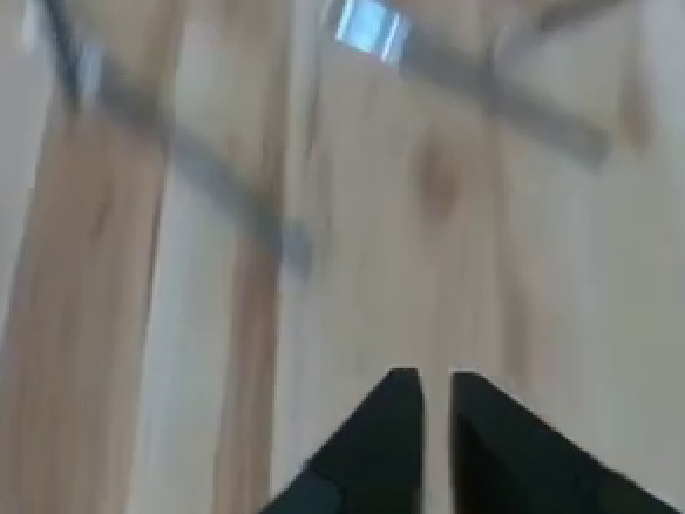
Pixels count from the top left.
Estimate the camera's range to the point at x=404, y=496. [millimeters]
Its depth is about 67mm.
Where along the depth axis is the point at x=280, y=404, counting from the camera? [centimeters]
I'd say 25.8cm.
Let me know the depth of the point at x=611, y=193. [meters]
Maybe 0.336m.
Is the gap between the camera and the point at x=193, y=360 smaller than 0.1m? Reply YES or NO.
NO.
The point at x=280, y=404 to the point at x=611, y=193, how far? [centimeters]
Estimated: 17.9cm.
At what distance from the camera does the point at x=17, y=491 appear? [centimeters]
Close to 22.7cm.
